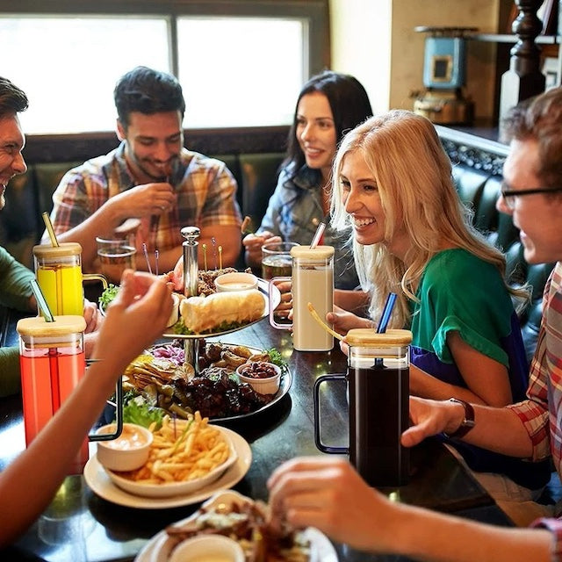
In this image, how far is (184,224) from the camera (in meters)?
3.15

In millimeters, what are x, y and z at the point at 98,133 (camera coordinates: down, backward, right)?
(-681, -3719, -839)

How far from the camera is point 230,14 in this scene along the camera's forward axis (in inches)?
151

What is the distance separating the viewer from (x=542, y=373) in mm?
1565

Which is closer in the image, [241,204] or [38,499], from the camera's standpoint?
[38,499]

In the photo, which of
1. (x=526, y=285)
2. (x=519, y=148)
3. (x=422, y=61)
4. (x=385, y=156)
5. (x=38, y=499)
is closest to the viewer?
(x=38, y=499)

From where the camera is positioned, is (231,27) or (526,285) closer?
(526,285)

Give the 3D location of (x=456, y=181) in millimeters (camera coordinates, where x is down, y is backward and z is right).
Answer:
(-370, -3000, 651)

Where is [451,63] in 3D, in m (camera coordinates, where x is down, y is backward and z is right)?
(-0.91, -3.37, 0.71)

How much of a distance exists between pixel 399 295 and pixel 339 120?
43.6 inches

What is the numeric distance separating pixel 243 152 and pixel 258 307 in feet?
8.03

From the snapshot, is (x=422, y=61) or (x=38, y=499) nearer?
(x=38, y=499)

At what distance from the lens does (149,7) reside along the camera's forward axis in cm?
373

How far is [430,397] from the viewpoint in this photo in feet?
5.48

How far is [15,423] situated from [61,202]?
158 centimetres

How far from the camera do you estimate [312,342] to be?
1874mm

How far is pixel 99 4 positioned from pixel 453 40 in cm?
159

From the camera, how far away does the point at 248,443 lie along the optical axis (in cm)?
141

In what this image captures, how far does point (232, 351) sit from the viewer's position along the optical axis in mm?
1788

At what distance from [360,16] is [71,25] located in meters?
1.32

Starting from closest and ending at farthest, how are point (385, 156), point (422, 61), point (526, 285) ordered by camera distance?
point (385, 156), point (526, 285), point (422, 61)

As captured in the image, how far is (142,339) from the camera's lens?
1.08 metres

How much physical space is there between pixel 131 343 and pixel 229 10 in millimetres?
3085
